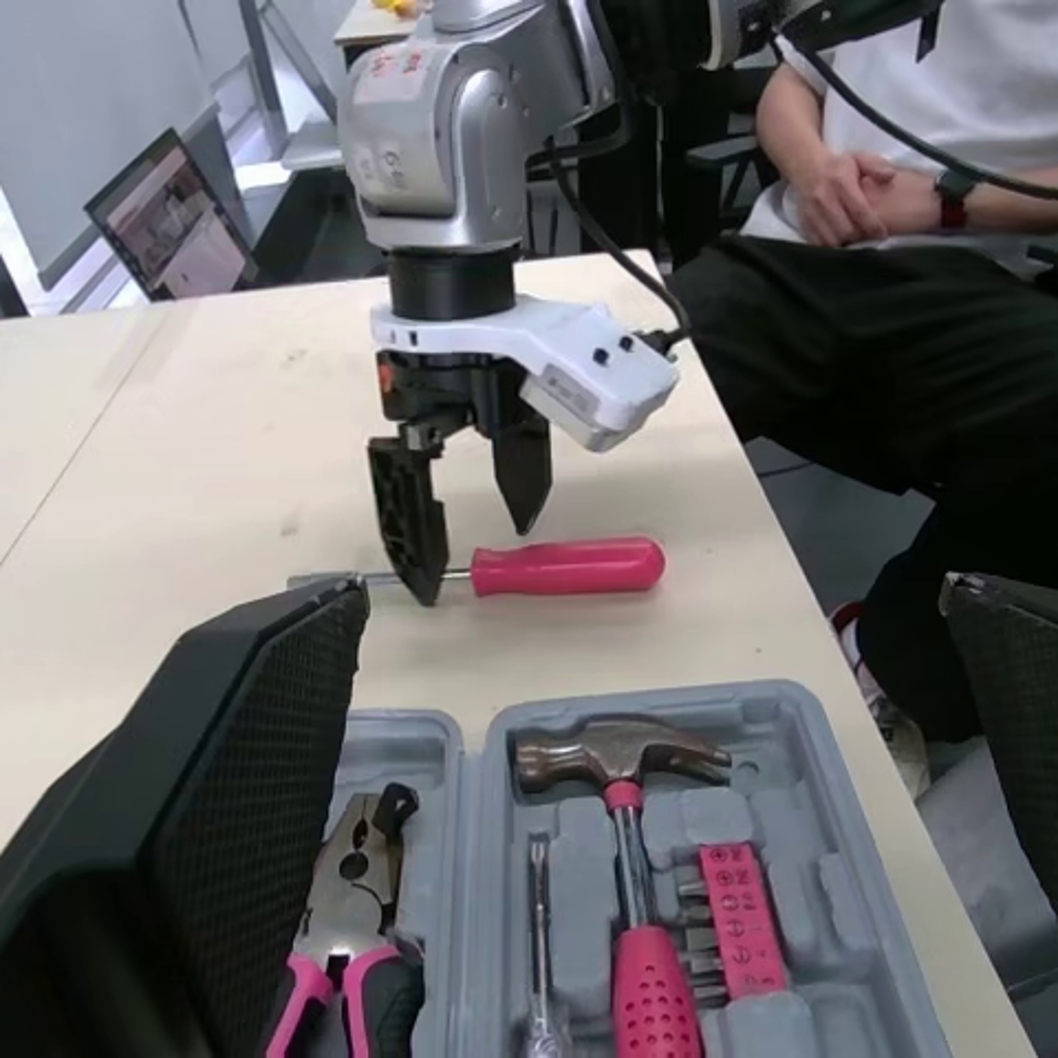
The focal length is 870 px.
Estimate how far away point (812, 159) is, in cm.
100.0
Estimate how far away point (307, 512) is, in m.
0.46
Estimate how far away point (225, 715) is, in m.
0.07
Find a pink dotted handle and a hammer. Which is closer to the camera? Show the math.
Pink dotted handle: at (653, 1008), depth ≈ 23.0 cm
Hammer: at (609, 750), depth ≈ 30.6 cm
Depths: 23.0 < 30.6
Closer: pink dotted handle
